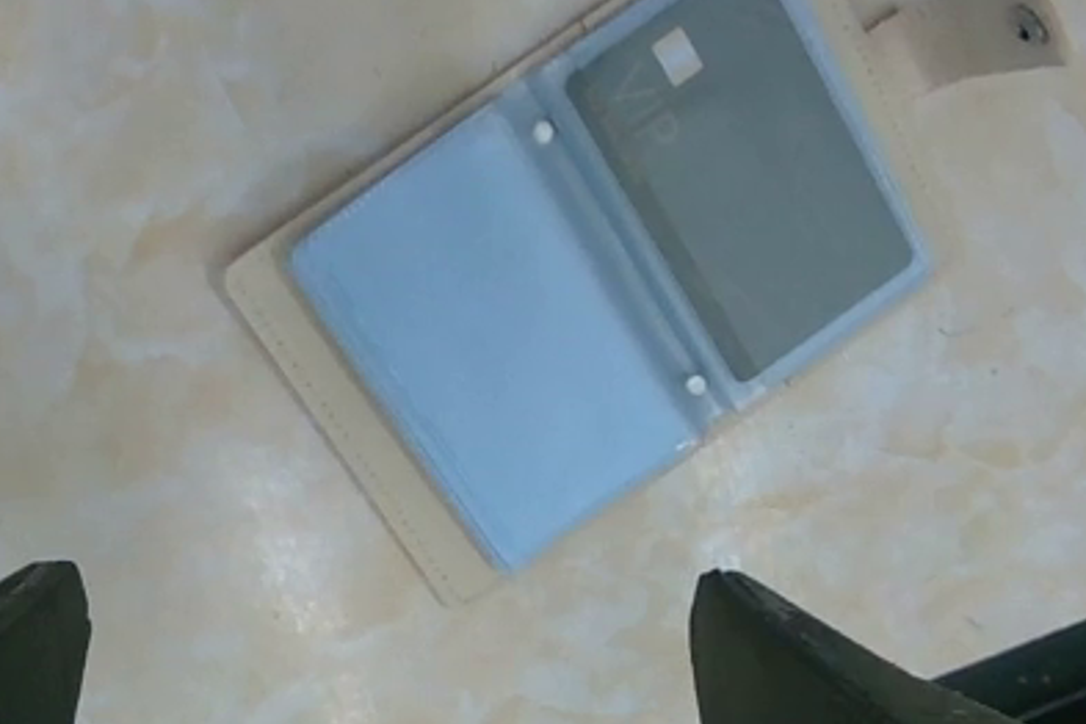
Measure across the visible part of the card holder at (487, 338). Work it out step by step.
Real span ≈ 9.9 cm
Opposite edges: (560, 36), (794, 371)
Span in pixels = √((794 - 560)² + (371 - 36)²) = 409 px
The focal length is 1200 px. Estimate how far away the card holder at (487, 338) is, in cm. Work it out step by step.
Distance = focal length × real span / span in pixels = 1200 × 9.9 / 409 = 29.0 cm
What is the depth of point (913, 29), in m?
0.284
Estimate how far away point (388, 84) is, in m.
0.272
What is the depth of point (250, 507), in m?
0.287
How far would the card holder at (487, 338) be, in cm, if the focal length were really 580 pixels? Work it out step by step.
Distance = focal length × real span / span in pixels = 580 × 9.9 / 409 = 14.0 cm
